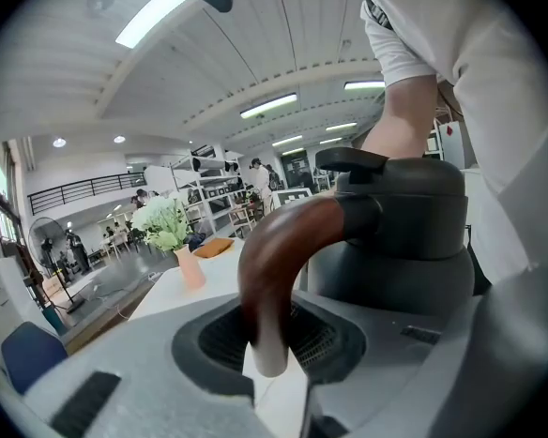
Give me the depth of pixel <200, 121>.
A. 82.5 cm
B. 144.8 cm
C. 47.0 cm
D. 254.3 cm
D.
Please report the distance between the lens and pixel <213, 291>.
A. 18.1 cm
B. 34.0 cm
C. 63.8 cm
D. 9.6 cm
B.
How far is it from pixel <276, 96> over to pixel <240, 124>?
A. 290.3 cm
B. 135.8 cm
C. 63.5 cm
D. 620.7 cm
B.
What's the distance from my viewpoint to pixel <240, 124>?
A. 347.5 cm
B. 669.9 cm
A.
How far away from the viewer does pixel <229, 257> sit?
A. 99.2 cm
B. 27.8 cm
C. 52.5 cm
C.
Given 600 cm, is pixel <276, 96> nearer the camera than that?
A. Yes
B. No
A.
